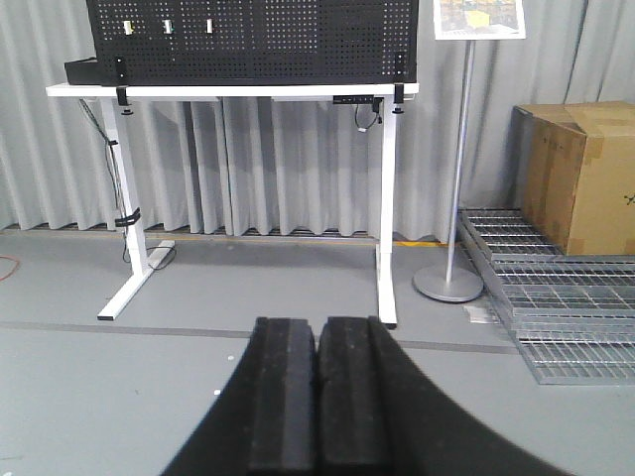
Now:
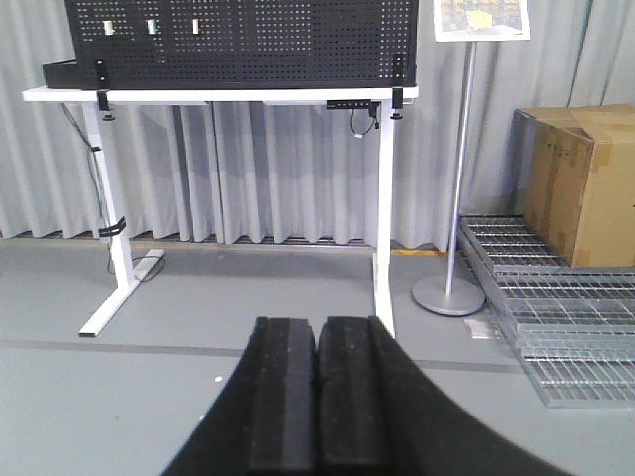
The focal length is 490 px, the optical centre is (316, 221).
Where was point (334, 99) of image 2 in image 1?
[340, 94]
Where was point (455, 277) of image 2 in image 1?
[455, 266]
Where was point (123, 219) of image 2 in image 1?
[138, 210]
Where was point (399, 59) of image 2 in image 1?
[400, 57]
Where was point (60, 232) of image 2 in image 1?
[75, 224]
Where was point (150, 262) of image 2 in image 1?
[162, 252]
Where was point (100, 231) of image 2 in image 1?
[116, 221]
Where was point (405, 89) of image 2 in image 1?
[406, 85]
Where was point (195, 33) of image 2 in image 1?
[209, 32]
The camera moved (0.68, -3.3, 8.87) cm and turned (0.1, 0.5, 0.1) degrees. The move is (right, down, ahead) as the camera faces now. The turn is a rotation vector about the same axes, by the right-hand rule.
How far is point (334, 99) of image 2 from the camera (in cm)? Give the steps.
Match in image 1: (340, 94)
Lens distortion: small
With the camera's turn undone = (340, 94) rotated by (-0.1, -0.5, -0.1) degrees = (335, 95)
Parallax in y = 95 - 99 = -4 px, too small to triangulate
Estimated depth ≈ 141.3 cm
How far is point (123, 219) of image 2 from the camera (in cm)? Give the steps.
Match in image 1: (138, 210)
Lens distortion: small
With the camera's turn undone = (138, 210) rotated by (-0.1, -0.5, -0.1) degrees = (133, 211)
Parallax in x = 133 - 123 = 10 px
Pixels from centre = 133 - 316 = -183 px
Depth = (focal length · move right - pixels from centre · move ahead) / parallax = (490 · 0.68 - (-183) · 8.87) / 10 = (333.2 - (-1623.21)) / 10 = 1956.41 / 10 = 195.6 cm
